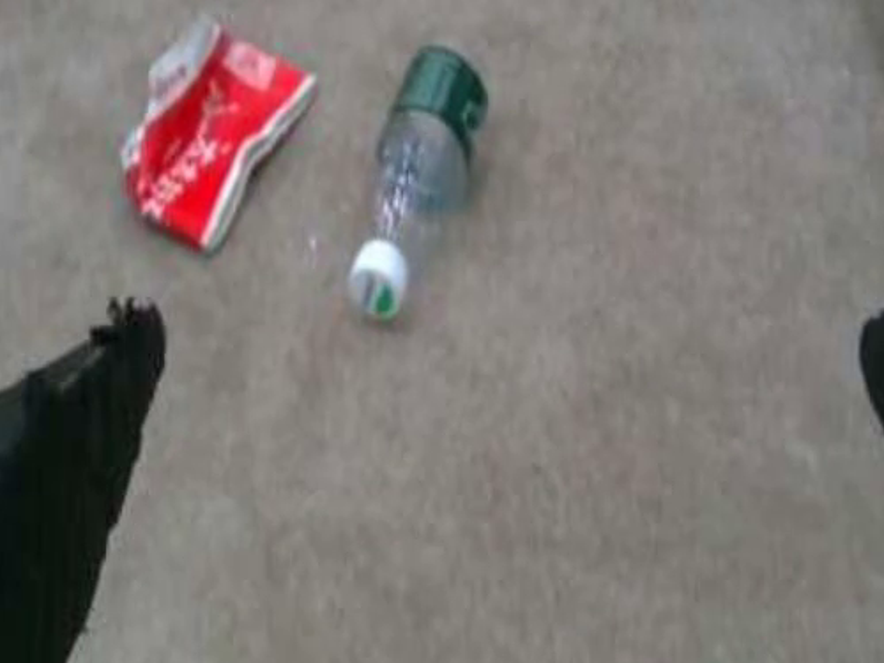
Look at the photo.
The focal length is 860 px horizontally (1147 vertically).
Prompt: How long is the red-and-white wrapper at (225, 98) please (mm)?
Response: 149

